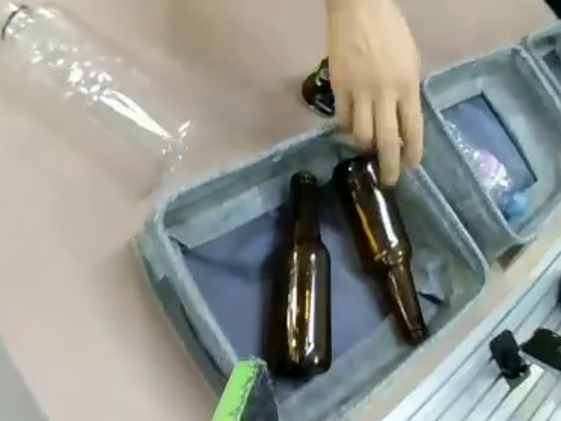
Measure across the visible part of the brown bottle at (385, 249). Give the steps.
Actual span ≈ 4.8 cm
Endpoints: (364, 258), (409, 241)
Span in pixels = √((409 - 364)² + (258 - 241)²) = 48 px
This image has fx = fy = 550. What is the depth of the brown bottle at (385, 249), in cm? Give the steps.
Distance from the camera = focal length × actual span / span in pixels = 550 × 4.8 / 48 = 55.0 cm
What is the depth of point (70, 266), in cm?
43.6
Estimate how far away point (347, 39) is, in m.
0.462
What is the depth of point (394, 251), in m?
0.539
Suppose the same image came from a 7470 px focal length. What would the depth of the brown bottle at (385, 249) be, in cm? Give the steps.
Distance from the camera = focal length × actual span / span in pixels = 7470 × 4.8 / 48 = 747.0 cm
